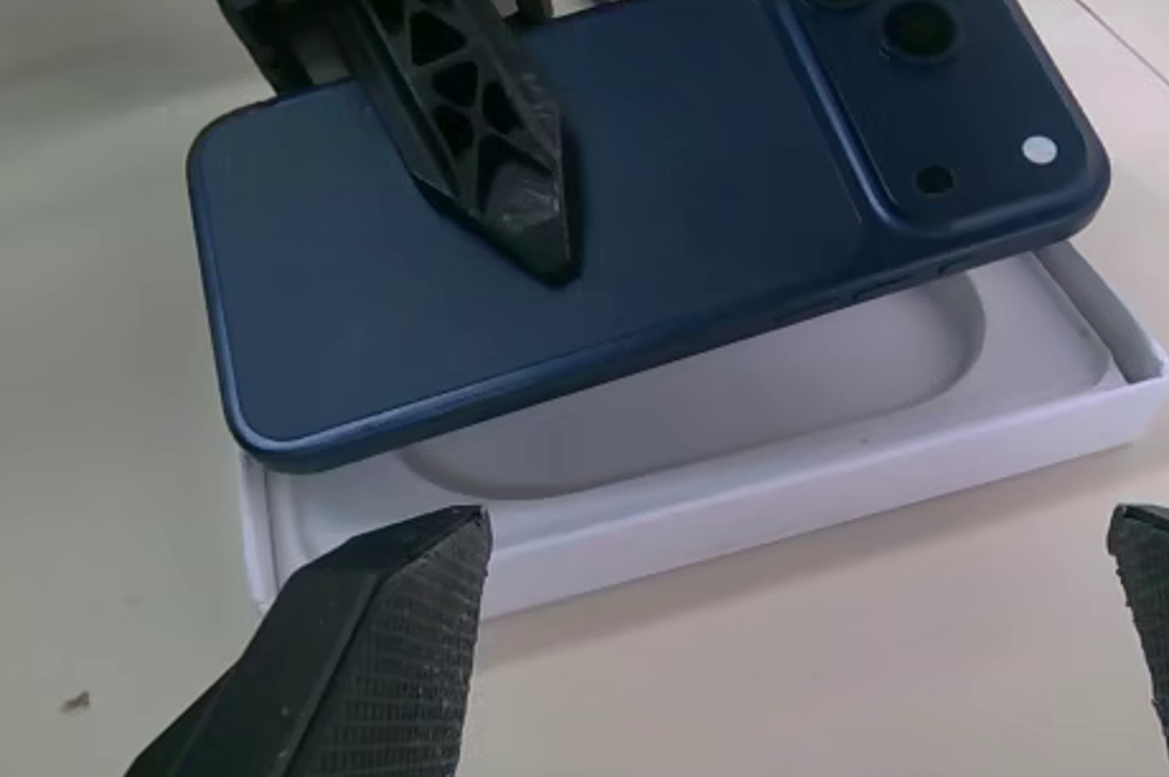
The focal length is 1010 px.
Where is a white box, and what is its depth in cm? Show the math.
Pixel: (753, 468)
Edge pixels: (247, 567), (1147, 334)
Size in pixels = √((1147 - 247)² + (567 - 334)²) = 930 px
Real size ≈ 19.1 cm
Distance from the camera = focal length · real size / size in pixels = 1010 · 19.1 / 930 = 20.7 cm
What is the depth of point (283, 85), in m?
0.198
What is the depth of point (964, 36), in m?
0.186
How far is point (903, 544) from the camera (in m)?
0.210
